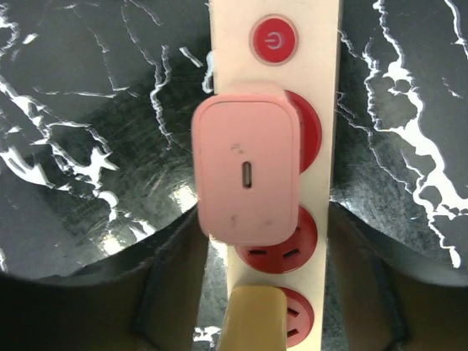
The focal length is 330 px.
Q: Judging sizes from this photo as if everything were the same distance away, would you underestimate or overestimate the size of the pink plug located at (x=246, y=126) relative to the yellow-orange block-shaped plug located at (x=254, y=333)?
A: overestimate
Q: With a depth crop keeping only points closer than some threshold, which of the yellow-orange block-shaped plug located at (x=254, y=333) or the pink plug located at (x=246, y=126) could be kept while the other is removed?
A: the pink plug
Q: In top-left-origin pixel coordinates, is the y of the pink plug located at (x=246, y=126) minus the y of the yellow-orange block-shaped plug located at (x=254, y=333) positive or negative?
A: negative
